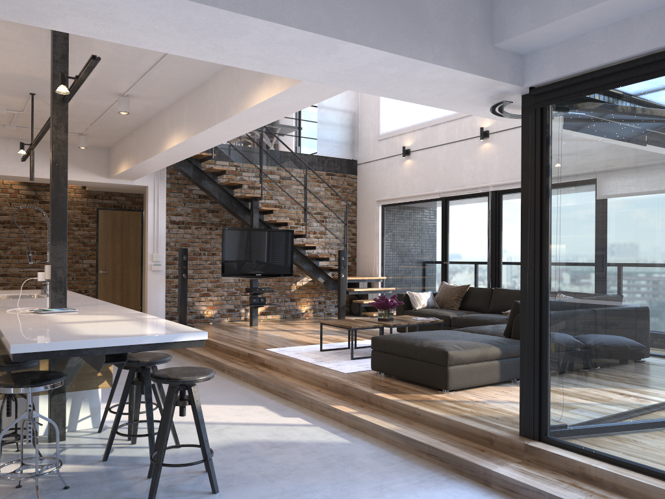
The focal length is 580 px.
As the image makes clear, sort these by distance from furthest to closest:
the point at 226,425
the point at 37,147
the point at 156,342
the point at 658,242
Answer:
the point at 37,147, the point at 226,425, the point at 658,242, the point at 156,342

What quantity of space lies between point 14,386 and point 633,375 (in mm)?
3095

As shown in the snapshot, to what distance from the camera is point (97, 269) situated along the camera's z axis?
33.2 ft

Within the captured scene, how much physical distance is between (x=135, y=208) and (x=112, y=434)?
7506 mm

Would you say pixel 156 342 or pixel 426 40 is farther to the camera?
pixel 426 40

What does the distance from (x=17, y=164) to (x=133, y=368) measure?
5586 millimetres

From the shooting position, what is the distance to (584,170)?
317cm

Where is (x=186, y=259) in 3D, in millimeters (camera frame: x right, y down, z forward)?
(-2230, 18, 8768)

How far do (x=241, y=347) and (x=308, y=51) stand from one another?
4665mm

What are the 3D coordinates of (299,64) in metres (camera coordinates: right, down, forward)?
(-0.17, -0.99, 2.95)

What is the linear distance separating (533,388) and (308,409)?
2.04 metres

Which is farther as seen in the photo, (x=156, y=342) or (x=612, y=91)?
(x=612, y=91)

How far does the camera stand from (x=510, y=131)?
7.98 metres

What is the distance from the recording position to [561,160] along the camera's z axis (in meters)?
3.29

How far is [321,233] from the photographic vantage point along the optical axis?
31.0 ft

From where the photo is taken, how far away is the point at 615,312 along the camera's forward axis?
3008 millimetres

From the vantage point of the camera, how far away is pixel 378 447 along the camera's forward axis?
3852 millimetres

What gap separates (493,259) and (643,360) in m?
5.45

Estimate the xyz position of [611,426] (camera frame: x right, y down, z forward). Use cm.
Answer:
(147, 88, 303)

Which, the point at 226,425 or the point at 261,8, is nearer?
the point at 261,8

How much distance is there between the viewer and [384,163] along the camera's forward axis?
33.8ft

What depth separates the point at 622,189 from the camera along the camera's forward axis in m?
2.98

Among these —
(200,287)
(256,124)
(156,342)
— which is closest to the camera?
(156,342)
